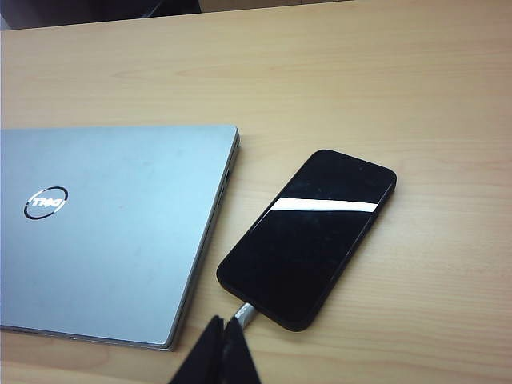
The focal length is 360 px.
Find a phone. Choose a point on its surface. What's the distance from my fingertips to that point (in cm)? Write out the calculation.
Where the fingertips would meet: at (226, 332), depth ~ 9.6 cm
Phone: at (308, 236), depth ~ 28.1 cm
Ahead = object depth - fingertip depth = 28.1 - 9.6 = 18.5 cm
Right of the fingertips ~ 4.6 cm
Down from the fingertips ~ -0.2 cm
Straight-line distance = sqrt(ahead**2 + right**2 + down**2) = sqrt(18.5**2 + 4.6**2 + (-0.2)**2) = 19.1 cm
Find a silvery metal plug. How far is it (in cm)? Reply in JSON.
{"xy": [244, 314], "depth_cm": 25.0}
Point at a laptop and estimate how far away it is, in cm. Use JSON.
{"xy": [112, 241], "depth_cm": 29.5}
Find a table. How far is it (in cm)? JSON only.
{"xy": [449, 89], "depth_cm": 40.6}
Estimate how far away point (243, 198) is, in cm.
33.5
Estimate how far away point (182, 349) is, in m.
0.246
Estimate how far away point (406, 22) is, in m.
0.534
